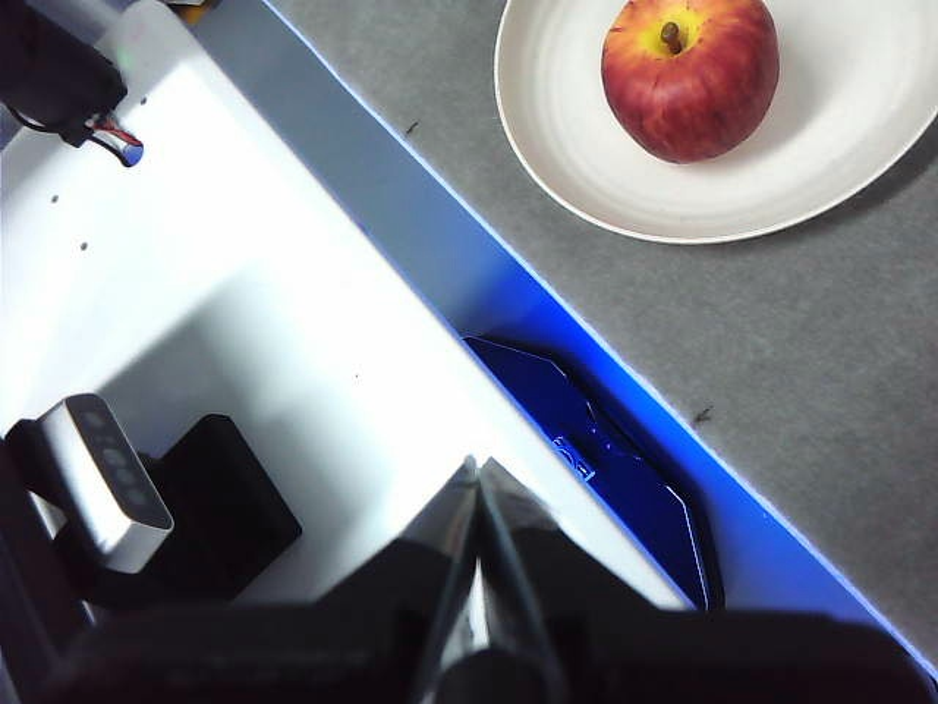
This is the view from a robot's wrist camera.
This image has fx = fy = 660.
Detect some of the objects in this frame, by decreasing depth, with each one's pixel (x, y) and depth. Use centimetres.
- white plate: [858, 87]; 28.7 cm
- silver black camera: [122, 518]; 27.5 cm
- red apple: [689, 81]; 25.1 cm

